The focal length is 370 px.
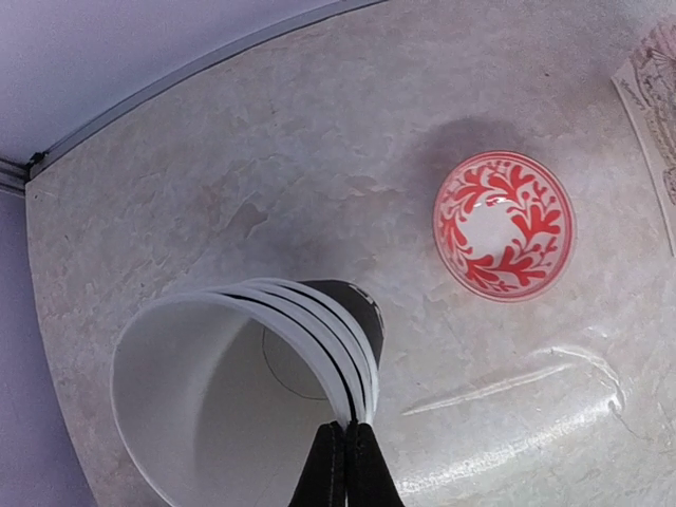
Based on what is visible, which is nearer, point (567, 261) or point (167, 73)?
point (567, 261)

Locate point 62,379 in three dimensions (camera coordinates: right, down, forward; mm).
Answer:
(-347, 157, 361)

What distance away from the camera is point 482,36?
13.09 inches

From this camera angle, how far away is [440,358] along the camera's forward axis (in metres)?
0.306

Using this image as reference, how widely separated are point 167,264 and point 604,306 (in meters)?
0.430

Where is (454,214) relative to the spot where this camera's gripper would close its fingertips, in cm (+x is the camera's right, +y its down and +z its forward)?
(9.3, -8.3, 20.0)

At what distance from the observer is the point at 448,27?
1.111 ft

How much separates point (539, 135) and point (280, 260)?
27.5cm

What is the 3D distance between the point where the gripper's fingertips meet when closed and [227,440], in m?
0.078

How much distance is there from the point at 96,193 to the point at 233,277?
0.217 m

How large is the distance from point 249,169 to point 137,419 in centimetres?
27.5

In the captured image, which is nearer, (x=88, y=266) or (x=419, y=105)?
(x=419, y=105)

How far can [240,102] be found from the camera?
1.184 ft

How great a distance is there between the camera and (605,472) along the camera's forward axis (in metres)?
0.265

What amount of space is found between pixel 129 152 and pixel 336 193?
0.830 feet

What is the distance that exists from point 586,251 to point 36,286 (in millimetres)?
640

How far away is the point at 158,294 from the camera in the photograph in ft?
1.149

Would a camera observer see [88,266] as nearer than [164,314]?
No

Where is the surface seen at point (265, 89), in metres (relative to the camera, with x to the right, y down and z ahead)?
(-0.076, -0.172, 0.358)

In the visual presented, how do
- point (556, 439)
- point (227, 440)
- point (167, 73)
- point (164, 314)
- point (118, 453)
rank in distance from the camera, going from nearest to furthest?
point (164, 314)
point (227, 440)
point (556, 439)
point (118, 453)
point (167, 73)

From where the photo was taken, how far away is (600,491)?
0.263 metres

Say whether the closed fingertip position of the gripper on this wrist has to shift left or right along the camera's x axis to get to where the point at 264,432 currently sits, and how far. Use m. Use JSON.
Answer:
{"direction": "left", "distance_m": 0.036}

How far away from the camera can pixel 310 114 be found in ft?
1.141

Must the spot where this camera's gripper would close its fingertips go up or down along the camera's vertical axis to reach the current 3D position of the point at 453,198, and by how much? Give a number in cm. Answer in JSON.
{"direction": "up", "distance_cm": 9.5}

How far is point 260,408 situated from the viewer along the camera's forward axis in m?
0.169

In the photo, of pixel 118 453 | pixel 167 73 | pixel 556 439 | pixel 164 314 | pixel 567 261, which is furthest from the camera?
pixel 167 73

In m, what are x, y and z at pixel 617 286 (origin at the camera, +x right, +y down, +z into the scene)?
(0.266, 0.031, 0.287)
